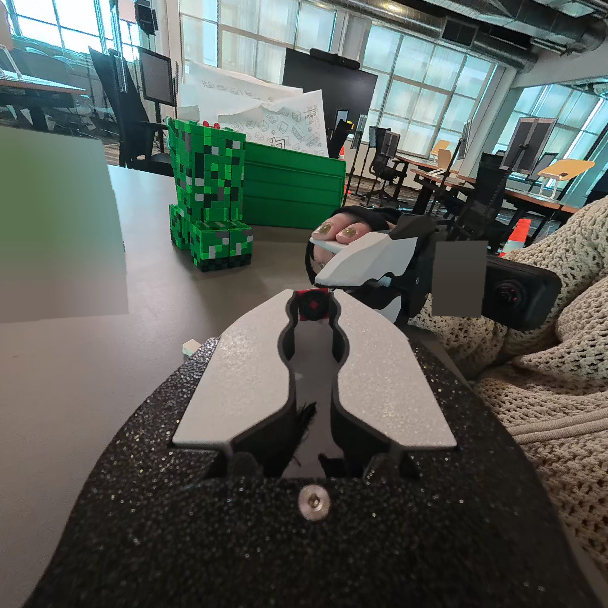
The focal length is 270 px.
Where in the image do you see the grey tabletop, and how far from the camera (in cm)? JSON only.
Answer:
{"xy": [73, 392], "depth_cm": 17.5}

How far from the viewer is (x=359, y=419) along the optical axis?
6.7 cm

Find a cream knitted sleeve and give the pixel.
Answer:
[564, 300]

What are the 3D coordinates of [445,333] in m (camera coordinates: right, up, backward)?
(0.163, -0.034, -0.309)

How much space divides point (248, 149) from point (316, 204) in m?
0.149

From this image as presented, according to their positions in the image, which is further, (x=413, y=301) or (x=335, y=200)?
(x=335, y=200)

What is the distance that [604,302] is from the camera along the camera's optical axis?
230mm

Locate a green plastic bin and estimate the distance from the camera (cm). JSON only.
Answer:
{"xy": [295, 191], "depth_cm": 48.6}

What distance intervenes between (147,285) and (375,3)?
6.547 metres

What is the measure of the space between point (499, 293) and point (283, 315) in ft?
0.586

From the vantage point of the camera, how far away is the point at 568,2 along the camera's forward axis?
11.397ft

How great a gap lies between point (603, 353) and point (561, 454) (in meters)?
0.091

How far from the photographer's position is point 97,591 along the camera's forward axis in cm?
3.9

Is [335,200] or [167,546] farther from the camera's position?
[335,200]

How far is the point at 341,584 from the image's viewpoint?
0.039m

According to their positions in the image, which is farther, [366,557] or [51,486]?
[51,486]

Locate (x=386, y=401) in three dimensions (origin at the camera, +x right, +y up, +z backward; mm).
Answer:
(22, -26, -72)

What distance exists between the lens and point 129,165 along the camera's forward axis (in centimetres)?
178.3

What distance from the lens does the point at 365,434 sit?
0.065 meters

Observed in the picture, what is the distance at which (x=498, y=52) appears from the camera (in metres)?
4.900
